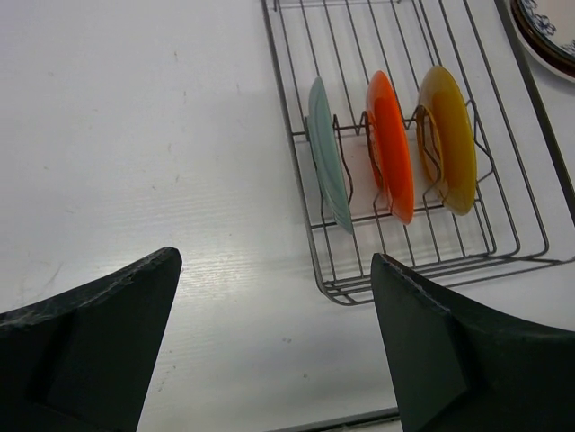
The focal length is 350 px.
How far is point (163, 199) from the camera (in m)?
0.385
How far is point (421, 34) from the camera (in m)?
0.472
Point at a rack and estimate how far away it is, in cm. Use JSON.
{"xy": [336, 40], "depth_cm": 45.3}
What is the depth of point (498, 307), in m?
0.401
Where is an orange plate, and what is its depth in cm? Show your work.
Pixel: (388, 139)
Opposite edges: (380, 71), (397, 216)
Span in the image = √((397 − 380)² + (216 − 71)²) = 146 px
Physical span ≈ 13.1 cm
Distance = focal length × physical span ÷ span in the image = 350 × 13.1 ÷ 146 = 31.4 cm
